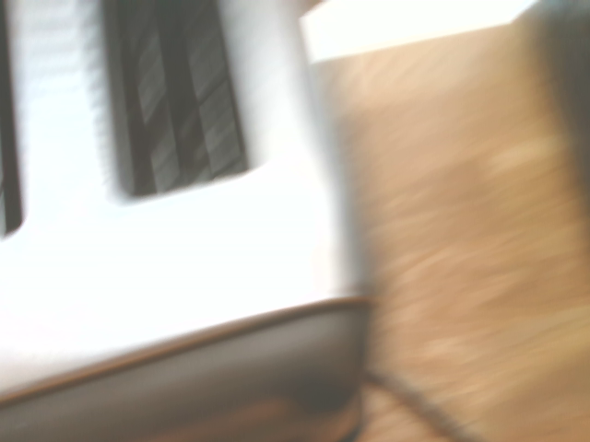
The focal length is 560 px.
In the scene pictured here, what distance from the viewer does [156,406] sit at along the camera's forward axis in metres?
0.136

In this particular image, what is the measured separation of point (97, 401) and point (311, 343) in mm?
53

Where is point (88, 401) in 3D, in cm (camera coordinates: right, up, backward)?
(-4.9, -4.5, -13.5)

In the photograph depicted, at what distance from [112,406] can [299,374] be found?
0.045m

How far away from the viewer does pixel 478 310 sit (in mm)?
310

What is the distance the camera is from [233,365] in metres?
0.139

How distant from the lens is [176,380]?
0.450ft

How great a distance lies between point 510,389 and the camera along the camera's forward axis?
29.3cm

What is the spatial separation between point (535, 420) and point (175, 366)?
0.222 meters

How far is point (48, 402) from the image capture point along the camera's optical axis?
134 mm

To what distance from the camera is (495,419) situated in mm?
287

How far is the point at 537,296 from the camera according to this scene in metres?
0.312

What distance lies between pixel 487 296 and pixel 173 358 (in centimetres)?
22.3

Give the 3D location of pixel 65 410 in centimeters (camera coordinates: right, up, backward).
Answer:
(-5.5, -4.6, -13.4)

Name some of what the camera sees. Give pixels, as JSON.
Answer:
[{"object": "toaster", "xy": [184, 275]}]
